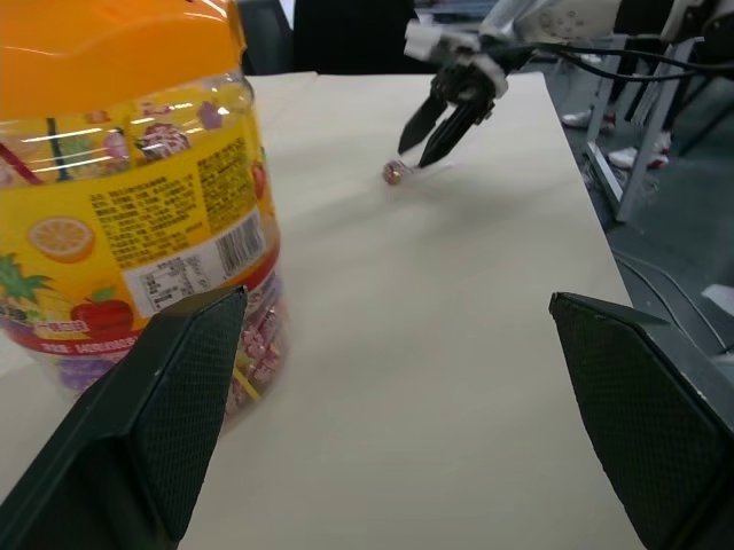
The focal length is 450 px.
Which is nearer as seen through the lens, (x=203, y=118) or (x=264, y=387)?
(x=203, y=118)

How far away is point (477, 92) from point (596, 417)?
1.230 ft

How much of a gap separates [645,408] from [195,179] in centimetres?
14.6

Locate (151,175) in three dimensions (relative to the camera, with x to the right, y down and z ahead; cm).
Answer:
(-7.0, -3.3, 14.7)

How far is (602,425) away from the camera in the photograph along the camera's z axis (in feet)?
0.263

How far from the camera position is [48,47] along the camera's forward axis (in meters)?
0.123

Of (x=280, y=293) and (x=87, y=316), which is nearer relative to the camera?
(x=87, y=316)

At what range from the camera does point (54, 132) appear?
5.22 inches

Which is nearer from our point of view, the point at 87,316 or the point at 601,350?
the point at 601,350

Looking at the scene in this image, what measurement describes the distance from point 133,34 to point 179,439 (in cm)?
12.3

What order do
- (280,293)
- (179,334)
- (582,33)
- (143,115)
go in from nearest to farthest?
1. (179,334)
2. (143,115)
3. (280,293)
4. (582,33)

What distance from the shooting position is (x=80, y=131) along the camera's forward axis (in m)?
0.134

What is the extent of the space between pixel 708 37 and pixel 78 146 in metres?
0.425

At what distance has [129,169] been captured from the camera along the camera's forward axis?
0.143m

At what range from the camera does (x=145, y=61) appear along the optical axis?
136 mm

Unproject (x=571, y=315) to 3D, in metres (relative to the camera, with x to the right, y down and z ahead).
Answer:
(0.043, 0.008, 0.094)

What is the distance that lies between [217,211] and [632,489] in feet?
0.490

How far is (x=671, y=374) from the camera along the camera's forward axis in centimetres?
6.3

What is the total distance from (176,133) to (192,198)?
0.023 m

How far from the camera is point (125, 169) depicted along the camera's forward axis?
143 mm

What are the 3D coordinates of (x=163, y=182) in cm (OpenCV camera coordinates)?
(-6.8, -3.2, 15.0)

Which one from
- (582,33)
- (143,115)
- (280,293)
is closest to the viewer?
(143,115)

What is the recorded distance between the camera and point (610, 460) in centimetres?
7.8
